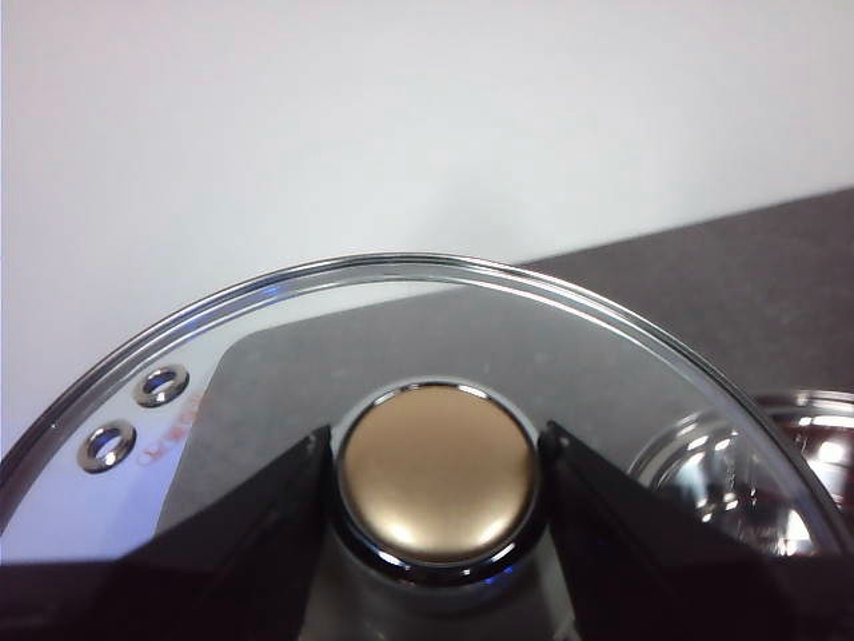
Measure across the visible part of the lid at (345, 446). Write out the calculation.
Real size ≈ 21.8 cm
Opposite edges: (15, 446), (789, 446)
Size in the image = 789 − 15 = 774 px
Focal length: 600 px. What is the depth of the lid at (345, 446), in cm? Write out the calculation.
Depth = focal length × real size ÷ size in the image = 600 × 21.8 ÷ 774 = 16.9 cm
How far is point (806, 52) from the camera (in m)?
0.727
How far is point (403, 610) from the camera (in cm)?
11.4
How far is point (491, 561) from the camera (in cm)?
10.3
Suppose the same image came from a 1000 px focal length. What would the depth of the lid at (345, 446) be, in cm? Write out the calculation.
Depth = focal length × real size ÷ size in the image = 1000 × 21.8 ÷ 774 = 28.2 cm
